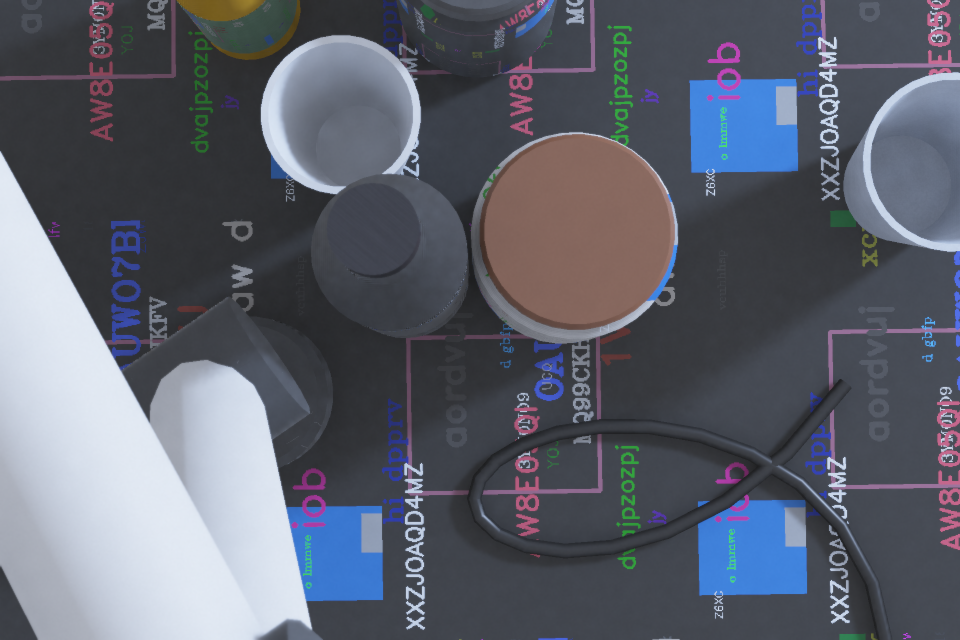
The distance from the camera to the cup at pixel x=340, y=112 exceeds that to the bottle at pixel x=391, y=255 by 23.0 cm.
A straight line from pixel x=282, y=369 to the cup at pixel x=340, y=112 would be 17.9 cm long.
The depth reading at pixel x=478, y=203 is 64.8 cm.
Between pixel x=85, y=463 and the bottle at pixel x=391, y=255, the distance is 20.2 cm.
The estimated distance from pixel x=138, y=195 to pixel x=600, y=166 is 24.0 cm.
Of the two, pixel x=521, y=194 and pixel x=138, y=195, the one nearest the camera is pixel x=521, y=194.
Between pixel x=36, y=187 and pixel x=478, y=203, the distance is 23.1 cm.
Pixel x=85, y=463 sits 32.6 cm from the camera.
